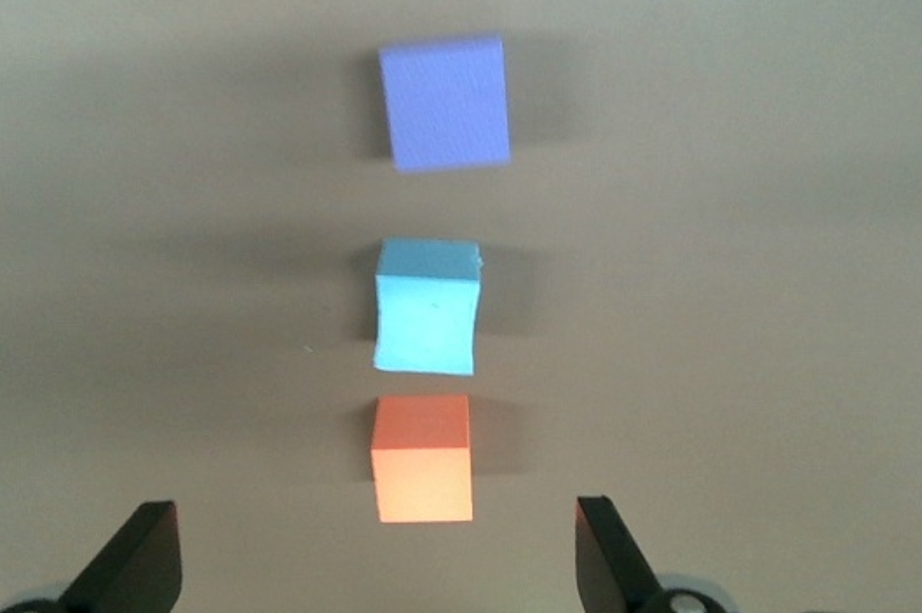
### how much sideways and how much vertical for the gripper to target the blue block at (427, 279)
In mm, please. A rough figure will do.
16 mm right, 24 mm up

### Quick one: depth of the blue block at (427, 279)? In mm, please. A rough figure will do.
396 mm

